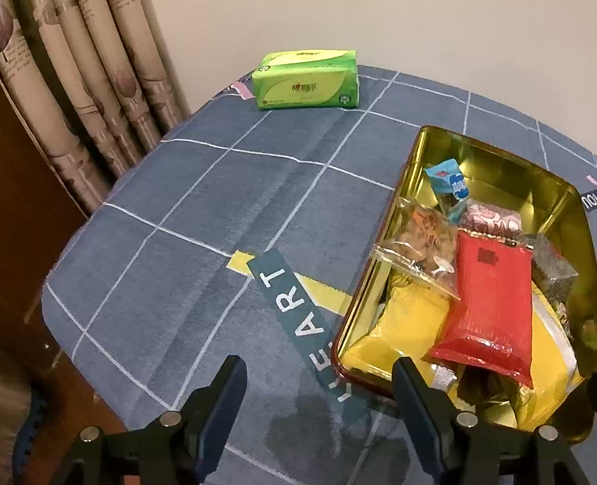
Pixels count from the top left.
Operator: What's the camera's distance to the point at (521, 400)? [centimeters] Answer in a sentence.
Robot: Measured from the camera, the point at (521, 400) is 10.7 centimetres away.
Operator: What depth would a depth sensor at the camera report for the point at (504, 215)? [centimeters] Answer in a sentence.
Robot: Along the camera's viewing axis, the point at (504, 215) is 19.1 centimetres out.
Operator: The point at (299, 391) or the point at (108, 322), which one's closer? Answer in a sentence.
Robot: In the depth comparison of the point at (108, 322) and the point at (299, 391), the closer one is the point at (299, 391).
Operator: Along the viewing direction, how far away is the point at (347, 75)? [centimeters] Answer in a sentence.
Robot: Judging by eye, the point at (347, 75) is 31.7 centimetres from the camera.
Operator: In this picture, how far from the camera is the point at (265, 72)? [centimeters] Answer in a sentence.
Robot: The point at (265, 72) appears at a camera distance of 33.0 centimetres.
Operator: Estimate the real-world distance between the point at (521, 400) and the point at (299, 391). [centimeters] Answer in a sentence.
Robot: The real-world distance between the point at (521, 400) and the point at (299, 391) is approximately 13.5 centimetres.
